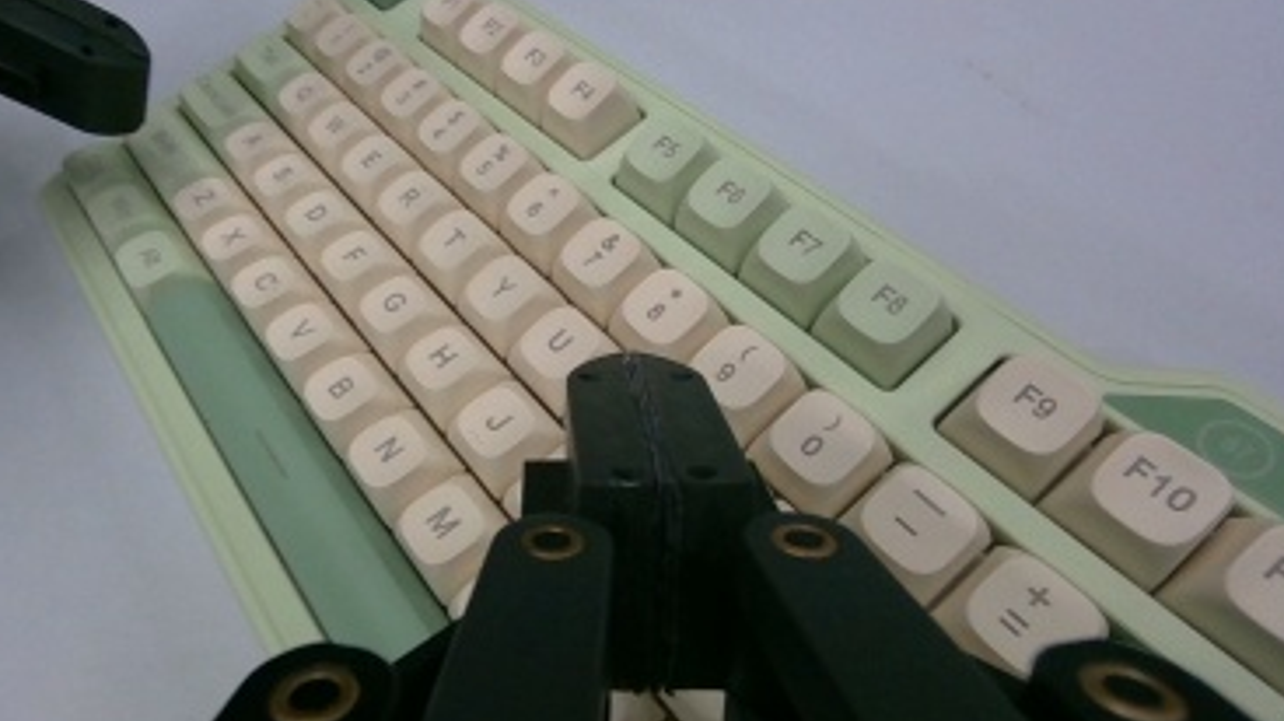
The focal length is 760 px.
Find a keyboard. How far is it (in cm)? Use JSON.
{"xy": [421, 211], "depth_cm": 17.4}
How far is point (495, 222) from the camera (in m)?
0.172
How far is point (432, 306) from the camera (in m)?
0.160
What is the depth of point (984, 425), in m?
0.121
